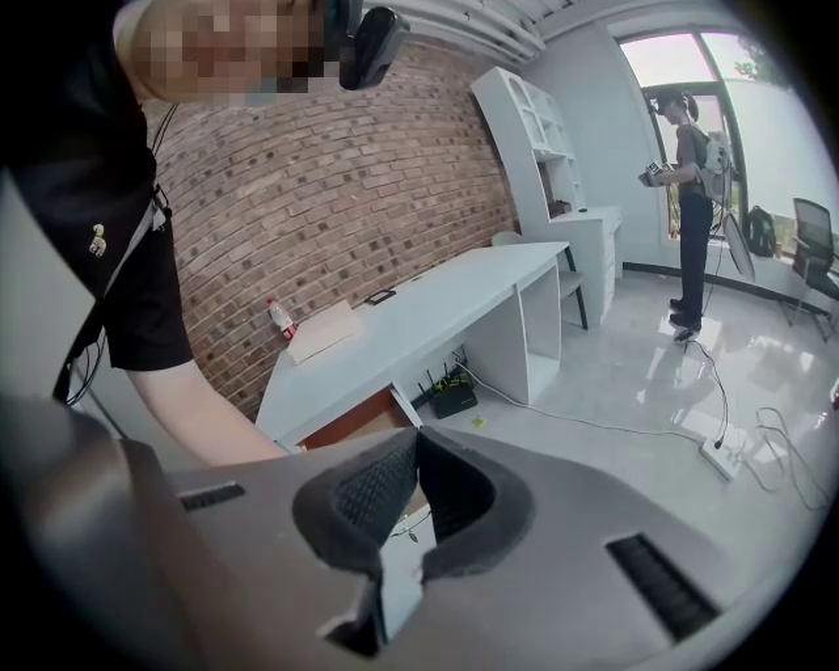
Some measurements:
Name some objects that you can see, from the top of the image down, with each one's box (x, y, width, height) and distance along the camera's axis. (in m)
1. plastic bottle with red cap: [267, 297, 31, 44]; 0.724 m
2. cardboard box: [288, 300, 73, 64]; 0.604 m

